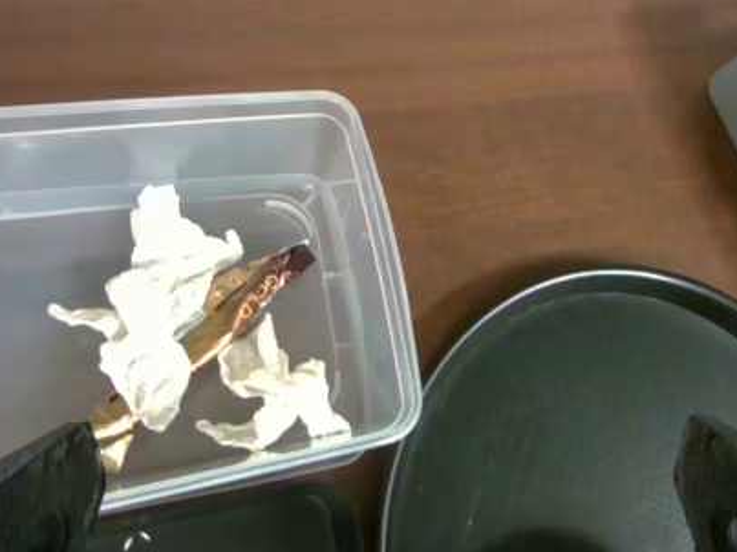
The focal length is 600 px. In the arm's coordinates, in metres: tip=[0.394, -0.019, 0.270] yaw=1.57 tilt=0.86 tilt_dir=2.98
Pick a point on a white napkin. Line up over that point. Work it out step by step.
White napkin: at (163, 304)
Where the gripper would land: (301, 473)
Gap right in the picture ≈ -0.083 m
Gap up in the picture ≈ 0.086 m
Picture right, in the arm's axes = (cos(yaw), sin(yaw)) = (cos(1.57), sin(1.57)) = (0.001, 1.000)
Picture up, in the arm's axes = (-sin(yaw), cos(yaw)) = (-1.000, 0.001)
Move = gap right × picture right + gap up × picture up = -0.083 × (0.001, 1.000) + 0.086 × (-1.000, 0.001) = (-0.086, -0.083) m
Goal = tip + move = (0.394, -0.019) + (-0.086, -0.083) = (0.308, -0.102) m
Length of the move = √((-0.086)² + (-0.083)²) = 0.120 m
Already lined up (within 0.02 m)? 0.120 ≥ 0.02, so no
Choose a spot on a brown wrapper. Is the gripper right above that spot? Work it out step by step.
Brown wrapper: at (255, 289)
Where the gripper would land: (301, 473)
Gap right in the picture ≈ -0.035 m
Gap up in the picture ≈ 0.100 m
Picture right, in the arm's axes = (cos(yaw), sin(yaw)) = (cos(1.57), sin(1.57)) = (0.001, 1.000)
Picture up, in the arm's axes = (-sin(yaw), cos(yaw)) = (-1.000, 0.001)
Move = gap right × picture right + gap up × picture up = -0.035 × (0.001, 1.000) + 0.100 × (-1.000, 0.001) = (-0.100, -0.035) m
Goal = tip + move = (0.394, -0.019) + (-0.100, -0.035) = (0.294, -0.054) m
Length of the move = √((-0.100)² + (-0.035)²) = 0.106 m
Lined up (within 0.02 m)? 0.106 ≥ 0.02, so no
